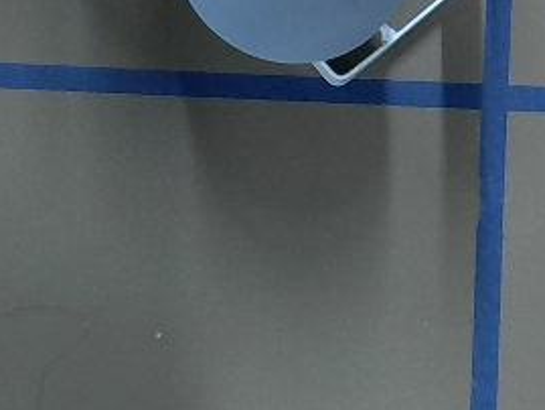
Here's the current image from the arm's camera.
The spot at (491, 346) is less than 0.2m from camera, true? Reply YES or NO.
NO
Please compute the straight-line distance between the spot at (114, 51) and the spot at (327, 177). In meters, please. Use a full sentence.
A string stretched from the spot at (114, 51) to the spot at (327, 177) would measure 0.098m.
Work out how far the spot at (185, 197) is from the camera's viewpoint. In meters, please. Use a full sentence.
From the lens, the spot at (185, 197) is about 0.371m away.
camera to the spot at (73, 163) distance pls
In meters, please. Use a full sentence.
The spot at (73, 163) sits 0.369m from the camera.
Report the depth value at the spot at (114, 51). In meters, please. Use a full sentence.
Relative to the camera, the spot at (114, 51) sits at a depth of 0.369m.
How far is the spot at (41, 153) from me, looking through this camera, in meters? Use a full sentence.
The estimated depth of the spot at (41, 153) from the camera is 0.368m.
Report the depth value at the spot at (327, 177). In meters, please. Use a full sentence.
The camera depth at the spot at (327, 177) is 0.373m.
